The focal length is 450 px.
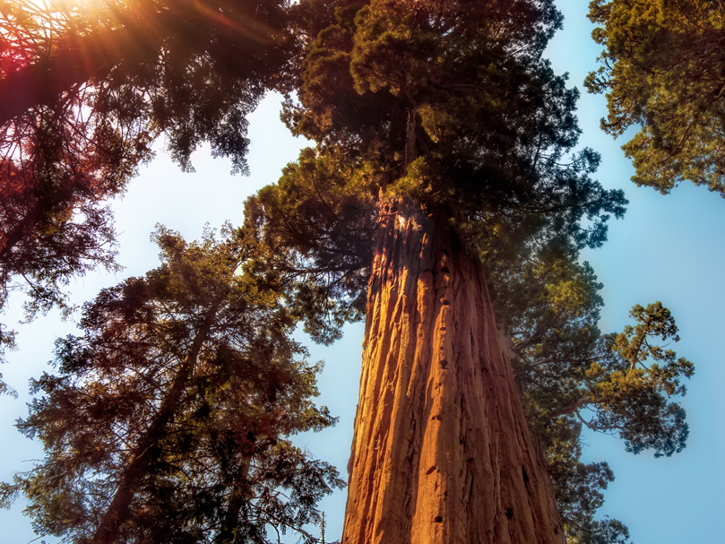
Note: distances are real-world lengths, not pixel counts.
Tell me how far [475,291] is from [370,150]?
426 cm

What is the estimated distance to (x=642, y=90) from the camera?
29.7ft

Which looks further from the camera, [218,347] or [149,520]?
[218,347]

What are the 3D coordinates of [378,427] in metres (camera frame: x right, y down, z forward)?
(0.15, 1.35, 3.87)

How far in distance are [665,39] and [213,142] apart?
9.00 meters

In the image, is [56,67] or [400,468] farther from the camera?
[56,67]

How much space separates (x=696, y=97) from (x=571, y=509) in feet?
34.9

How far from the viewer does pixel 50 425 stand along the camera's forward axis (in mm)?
7788

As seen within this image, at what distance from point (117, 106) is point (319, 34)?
3798mm

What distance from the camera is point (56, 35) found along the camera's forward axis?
6.57 m

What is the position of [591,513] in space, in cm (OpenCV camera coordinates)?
(639, 674, 1176)

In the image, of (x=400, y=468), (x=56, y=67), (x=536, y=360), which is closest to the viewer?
(x=400, y=468)

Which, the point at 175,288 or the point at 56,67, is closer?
the point at 56,67

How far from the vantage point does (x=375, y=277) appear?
6.34 meters

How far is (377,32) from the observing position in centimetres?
734

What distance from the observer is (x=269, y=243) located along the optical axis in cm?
999

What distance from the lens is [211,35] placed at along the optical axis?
925 cm

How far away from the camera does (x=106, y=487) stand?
7.42 metres

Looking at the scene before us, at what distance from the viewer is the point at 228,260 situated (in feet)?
34.6

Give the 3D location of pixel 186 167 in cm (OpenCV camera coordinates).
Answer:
(-351, -211, 981)

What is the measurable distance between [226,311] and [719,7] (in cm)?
1048

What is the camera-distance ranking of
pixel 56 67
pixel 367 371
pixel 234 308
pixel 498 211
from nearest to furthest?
pixel 367 371 < pixel 56 67 < pixel 498 211 < pixel 234 308

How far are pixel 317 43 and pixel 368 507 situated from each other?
27.4 ft
